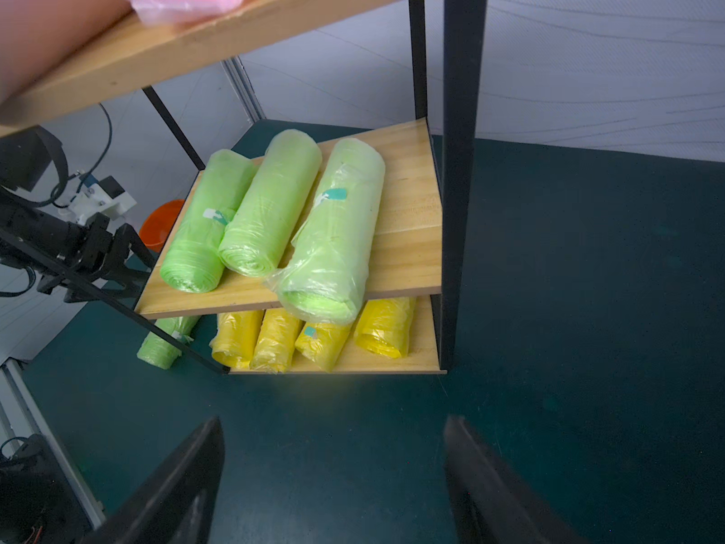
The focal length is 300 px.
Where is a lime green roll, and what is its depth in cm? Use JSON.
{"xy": [319, 288], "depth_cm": 19.6}
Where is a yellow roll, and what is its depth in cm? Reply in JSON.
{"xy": [232, 344], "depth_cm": 38.8}
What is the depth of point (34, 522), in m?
0.373
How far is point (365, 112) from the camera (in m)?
0.650
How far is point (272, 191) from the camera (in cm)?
27.1
